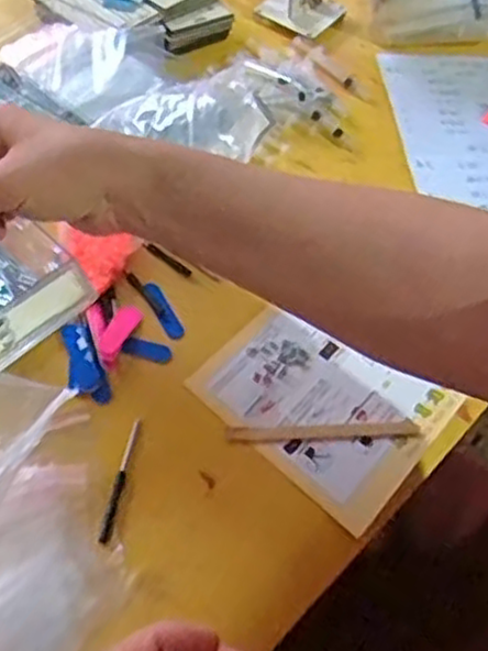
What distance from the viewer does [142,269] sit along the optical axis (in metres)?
0.555

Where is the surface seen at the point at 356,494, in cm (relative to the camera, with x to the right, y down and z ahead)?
(6.6, 9.7, 49.1)

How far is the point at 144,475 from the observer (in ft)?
1.569

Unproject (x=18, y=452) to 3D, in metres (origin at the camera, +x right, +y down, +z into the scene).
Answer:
(-0.103, 0.056, 0.356)

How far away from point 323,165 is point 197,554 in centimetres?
34.1

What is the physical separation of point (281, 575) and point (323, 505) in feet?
0.155

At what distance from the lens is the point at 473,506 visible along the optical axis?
64.8 centimetres

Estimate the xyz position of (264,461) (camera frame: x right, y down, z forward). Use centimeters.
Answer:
(1.1, 7.9, 49.0)

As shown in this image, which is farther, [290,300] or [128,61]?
[128,61]

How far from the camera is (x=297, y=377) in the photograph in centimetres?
52.9

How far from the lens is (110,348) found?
20.10 inches

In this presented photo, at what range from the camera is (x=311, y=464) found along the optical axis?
0.494 meters

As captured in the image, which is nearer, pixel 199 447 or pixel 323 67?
pixel 199 447

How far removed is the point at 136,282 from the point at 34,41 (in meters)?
0.240

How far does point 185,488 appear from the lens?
47.8cm

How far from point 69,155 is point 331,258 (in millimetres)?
146

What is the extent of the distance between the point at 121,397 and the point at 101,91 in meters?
0.253

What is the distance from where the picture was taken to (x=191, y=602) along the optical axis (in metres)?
0.446

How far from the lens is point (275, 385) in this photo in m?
0.523

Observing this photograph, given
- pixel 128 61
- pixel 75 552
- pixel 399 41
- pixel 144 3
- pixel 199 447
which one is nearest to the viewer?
pixel 75 552

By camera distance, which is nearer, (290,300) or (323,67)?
(290,300)

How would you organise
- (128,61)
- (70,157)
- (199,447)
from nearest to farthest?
(70,157), (199,447), (128,61)

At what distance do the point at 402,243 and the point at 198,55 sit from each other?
386 millimetres
